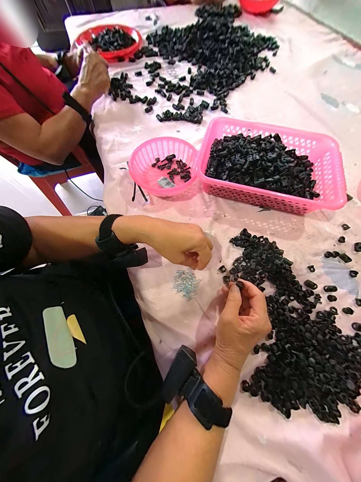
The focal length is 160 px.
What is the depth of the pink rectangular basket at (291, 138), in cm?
39.0
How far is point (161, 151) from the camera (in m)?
0.376
